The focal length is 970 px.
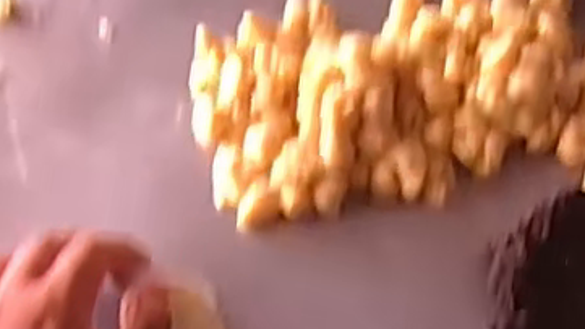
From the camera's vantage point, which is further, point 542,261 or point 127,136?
point 127,136

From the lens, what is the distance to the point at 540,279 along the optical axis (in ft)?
1.64

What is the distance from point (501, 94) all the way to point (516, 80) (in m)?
0.01

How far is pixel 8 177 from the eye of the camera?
1.895 feet

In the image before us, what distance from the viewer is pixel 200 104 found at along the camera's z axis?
58.2 cm

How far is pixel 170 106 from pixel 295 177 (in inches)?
4.15

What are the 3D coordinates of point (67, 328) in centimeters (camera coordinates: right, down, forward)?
(-10.4, 7.6, 46.2)

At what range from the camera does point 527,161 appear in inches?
22.04

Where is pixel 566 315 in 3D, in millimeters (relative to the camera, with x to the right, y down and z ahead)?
(142, 79, 495)

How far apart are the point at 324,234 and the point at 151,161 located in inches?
4.43

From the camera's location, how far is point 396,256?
21.26 inches

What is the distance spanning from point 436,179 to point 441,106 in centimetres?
4.5

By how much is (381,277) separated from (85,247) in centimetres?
16.0

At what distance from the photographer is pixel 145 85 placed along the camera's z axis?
607mm

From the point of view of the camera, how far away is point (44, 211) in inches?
22.30

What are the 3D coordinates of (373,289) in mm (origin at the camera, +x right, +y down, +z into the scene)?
(45, 69, 534)

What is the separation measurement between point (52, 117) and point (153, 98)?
60mm

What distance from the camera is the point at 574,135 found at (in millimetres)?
551

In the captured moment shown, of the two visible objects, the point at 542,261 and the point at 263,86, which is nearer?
the point at 542,261

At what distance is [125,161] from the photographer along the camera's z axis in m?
0.58
